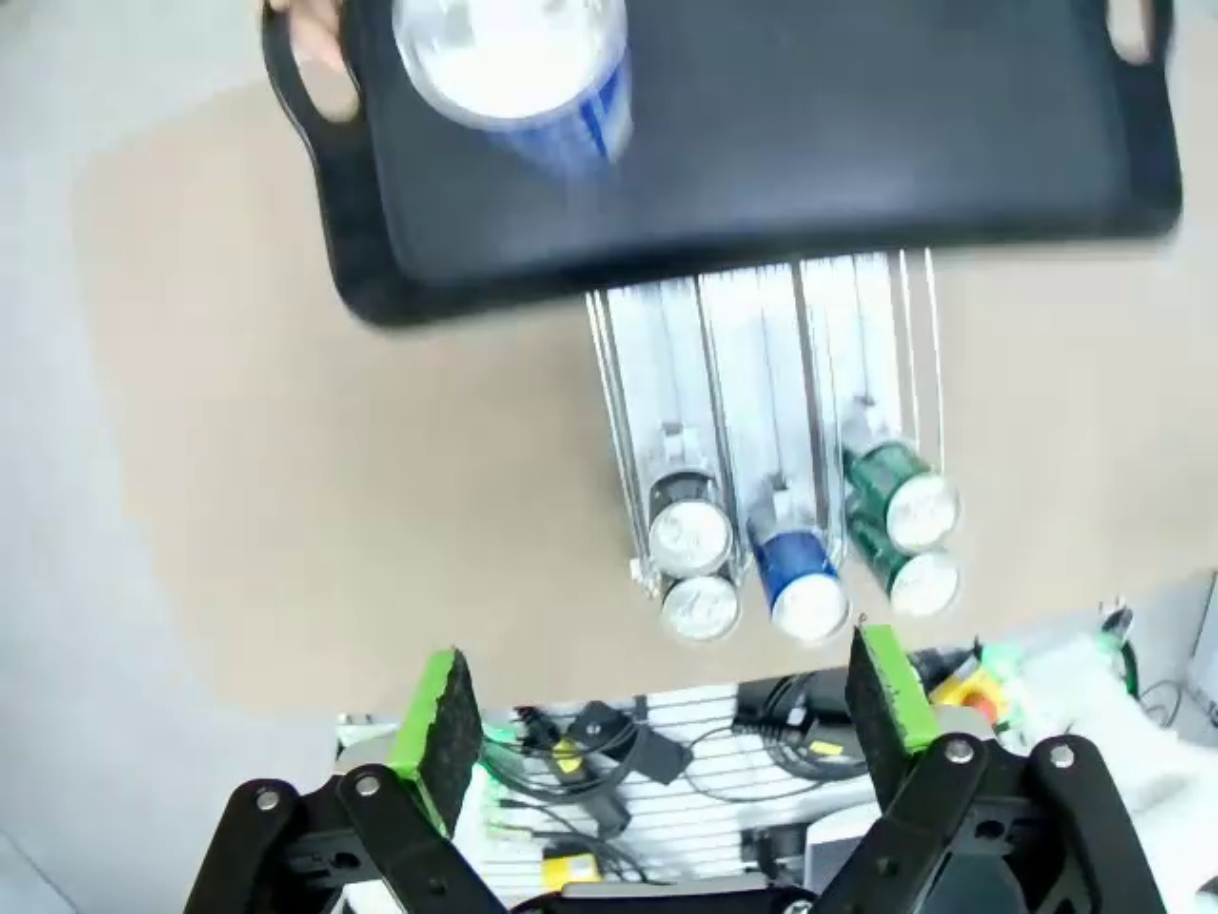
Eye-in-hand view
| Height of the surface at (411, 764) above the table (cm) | 43.2 |
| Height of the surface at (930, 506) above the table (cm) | 14.2 |
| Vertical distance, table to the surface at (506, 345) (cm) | 0.0 |
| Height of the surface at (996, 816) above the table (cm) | 45.0 |
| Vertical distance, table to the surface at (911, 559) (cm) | 14.2 |
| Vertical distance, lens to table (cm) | 51.9 |
